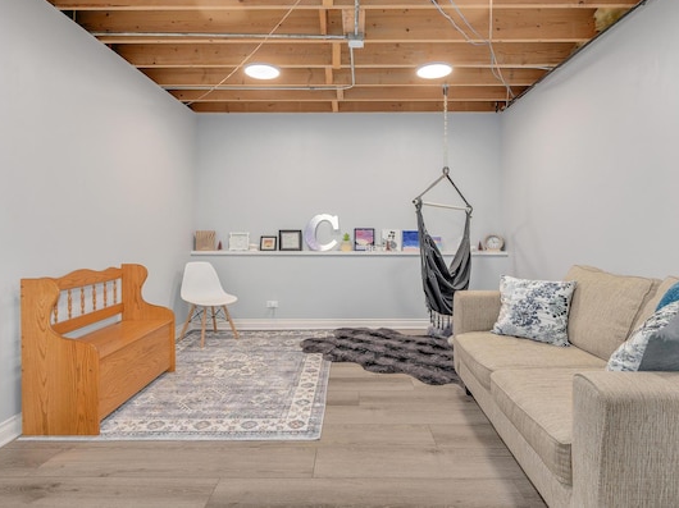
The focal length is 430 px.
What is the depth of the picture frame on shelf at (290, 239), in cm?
462.9
